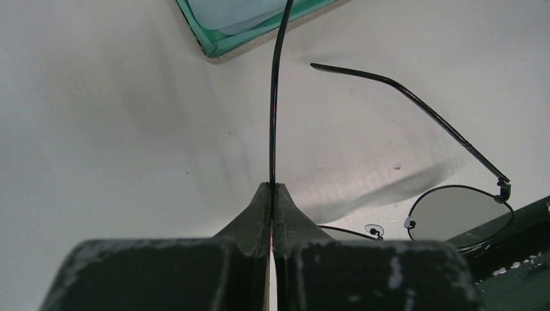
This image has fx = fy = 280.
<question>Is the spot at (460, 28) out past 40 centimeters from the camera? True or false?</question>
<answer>false</answer>
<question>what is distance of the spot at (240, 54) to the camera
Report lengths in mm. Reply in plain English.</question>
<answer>From where the picture was taken, the spot at (240, 54) is about 173 millimeters away.</answer>
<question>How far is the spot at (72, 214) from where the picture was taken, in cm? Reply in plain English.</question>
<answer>Measured from the camera, the spot at (72, 214) is 17.3 centimeters away.</answer>
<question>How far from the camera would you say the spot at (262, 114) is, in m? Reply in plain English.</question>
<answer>From the viewpoint of this photo, the spot at (262, 114) is 0.179 meters away.</answer>
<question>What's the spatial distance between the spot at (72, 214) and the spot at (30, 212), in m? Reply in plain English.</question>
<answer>The real-world distance between the spot at (72, 214) and the spot at (30, 212) is approximately 0.024 meters.</answer>
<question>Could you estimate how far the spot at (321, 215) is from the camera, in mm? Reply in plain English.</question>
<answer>Measured from the camera, the spot at (321, 215) is 194 millimeters away.</answer>
